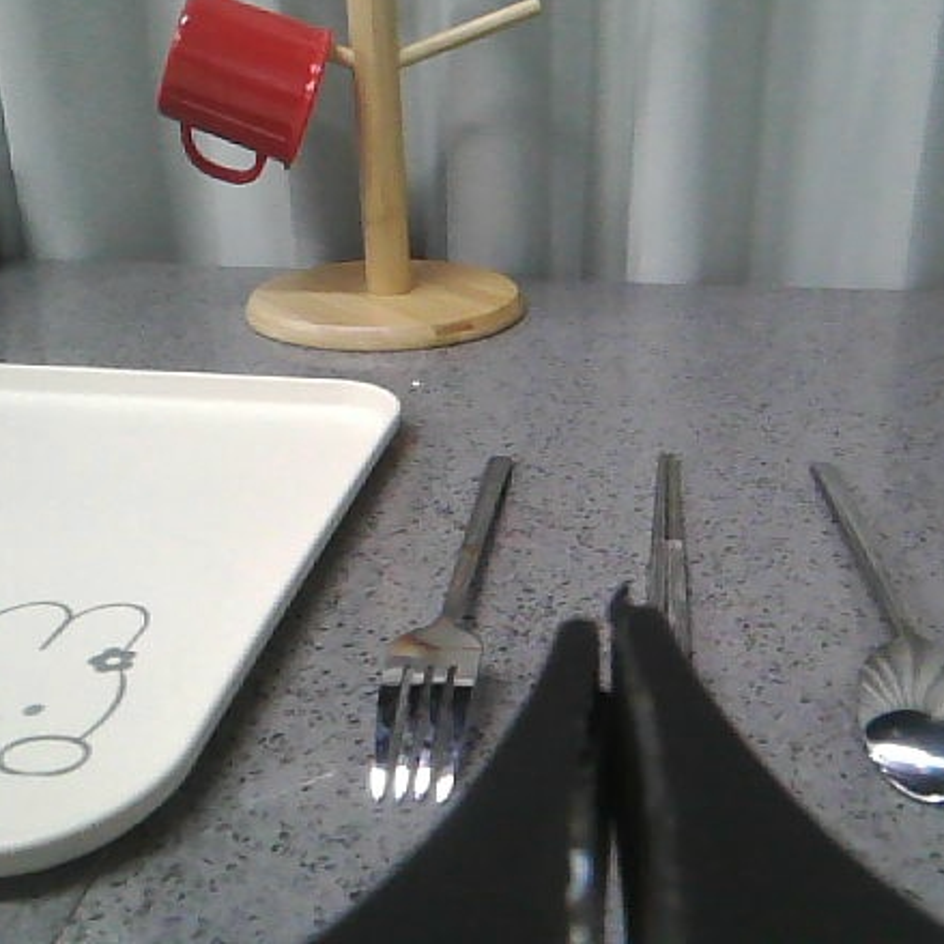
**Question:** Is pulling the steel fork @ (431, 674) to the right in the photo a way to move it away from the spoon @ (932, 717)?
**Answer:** no

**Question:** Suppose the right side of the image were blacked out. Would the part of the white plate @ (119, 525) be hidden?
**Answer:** no

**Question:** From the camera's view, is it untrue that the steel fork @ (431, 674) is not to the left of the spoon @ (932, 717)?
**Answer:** yes

